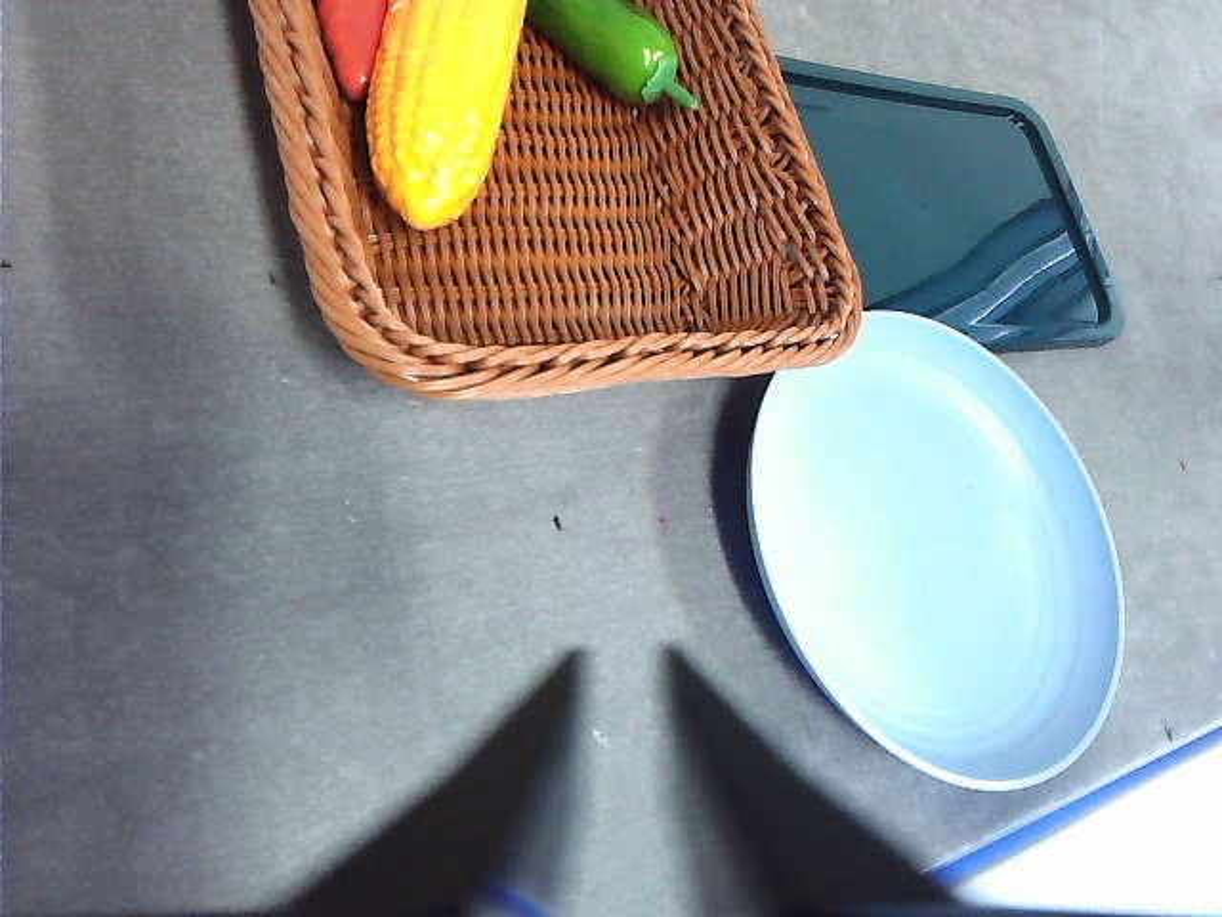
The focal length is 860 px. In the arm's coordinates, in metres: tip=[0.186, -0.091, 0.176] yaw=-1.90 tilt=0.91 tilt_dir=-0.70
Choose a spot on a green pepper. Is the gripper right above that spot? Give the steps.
Green pepper: pixel (613, 39)
Going straight down, the gripper lands at: (396, 790)
Gap right in the picture ≈ 0.042 m
Gap up in the picture ≈ 0.277 m
Picture right, in the arm's axes = (cos(yaw), sin(yaw)) = (cos(-1.90), sin(-1.90)) = (-0.323, -0.946)
Picture up, in the arm's axes = (-sin(yaw), cos(yaw)) = (0.946, -0.323)
Move = gap right × picture right + gap up × picture up = 0.042 × (-0.323, -0.946) + 0.277 × (0.946, -0.323) = (0.248, -0.129) m
Goal = tip + move = (0.186, -0.091) + (0.248, -0.129) = (0.434, -0.220) m
Distance to move = √(0.248² + (-0.129)²) = 0.280 m
Lined up (within 0.02 m)? 0.280 ≥ 0.02, so no
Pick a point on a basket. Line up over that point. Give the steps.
Basket: pixel (634, 243)
Going straight down, the gripper lands at: (396, 790)
Gap right in the picture ≈ 0.069 m
Gap up in the picture ≈ 0.214 m
Picture right, in the arm's axes = (cos(yaw), sin(yaw)) = (cos(-1.90), sin(-1.90)) = (-0.323, -0.946)
Picture up, in the arm's axes = (-sin(yaw), cos(yaw)) = (0.946, -0.323)
Move = gap right × picture right + gap up × picture up = 0.069 × (-0.323, -0.946) + 0.214 × (0.946, -0.323) = (0.180, -0.134) m
Goal = tip + move = (0.186, -0.091) + (0.180, -0.134) = (0.366, -0.225) m
Distance to move = √(0.180² + (-0.134)²) = 0.224 m
Already lined up (within 0.02 m)? 0.224 ≥ 0.02, so no
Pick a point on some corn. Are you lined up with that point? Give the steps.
Corn: pixel (447, 52)
Going straight down, the gripper lands at: (396, 790)
Gap right in the picture ≈ -0.024 m (measured in the arm's xy plane; from this camera angle, the point appears right of the landing spot)
Gap up in the picture ≈ 0.218 m
Picture right, in the arm's axes = (cos(yaw), sin(yaw)) = (cos(-1.90), sin(-1.90)) = (-0.323, -0.946)
Picture up, in the arm's axes = (-sin(yaw), cos(yaw)) = (0.946, -0.323)
Move = gap right × picture right + gap up × picture up = -0.024 × (-0.323, -0.946) + 0.218 × (0.946, -0.323) = (0.214, -0.048) m
Goal = tip + move = (0.186, -0.091) + (0.214, -0.048) = (0.400, -0.139) m
Distance to move = √(0.214² + (-0.048)²) = 0.219 m
Lined up (within 0.02 m)? 0.219 ≥ 0.02, so no
